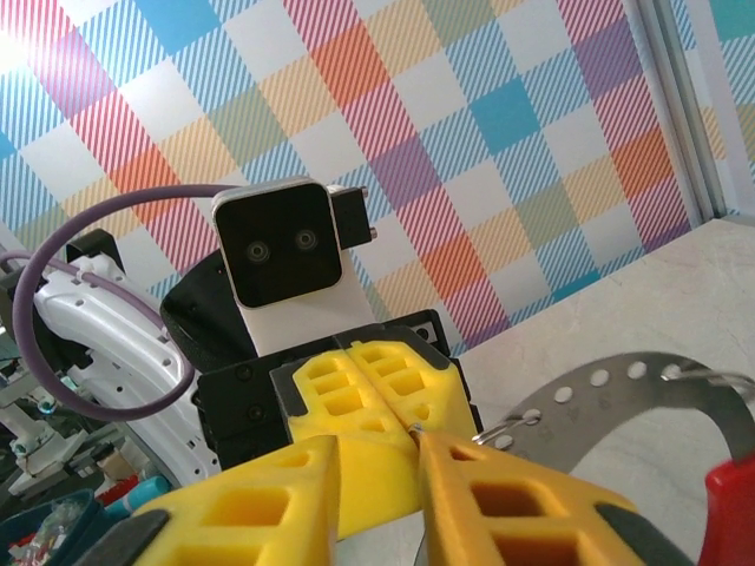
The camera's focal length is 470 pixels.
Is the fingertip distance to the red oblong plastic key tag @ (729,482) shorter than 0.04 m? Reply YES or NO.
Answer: NO.
